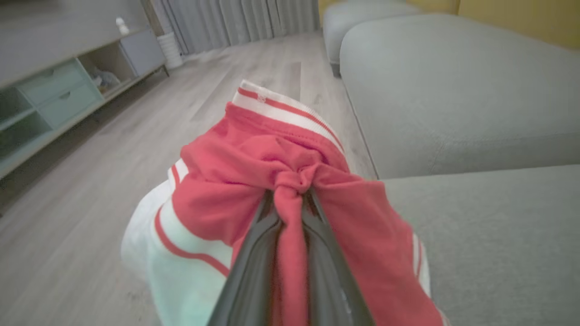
Let me know the depth of the surface at (296, 21). Reply in plain English.
The estimated depth of the surface at (296, 21) from the camera is 9.8 ft.
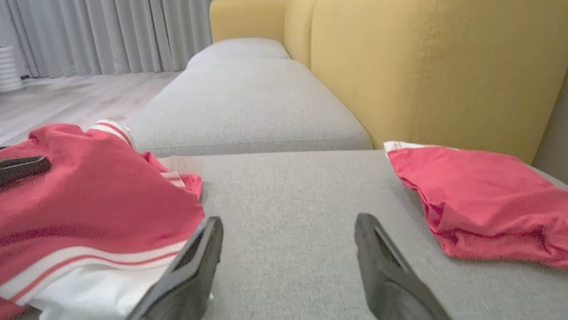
Let me know the depth of the surface at (317, 181). Reply in plain English.
The estimated depth of the surface at (317, 181) from the camera is 1.2 ft.
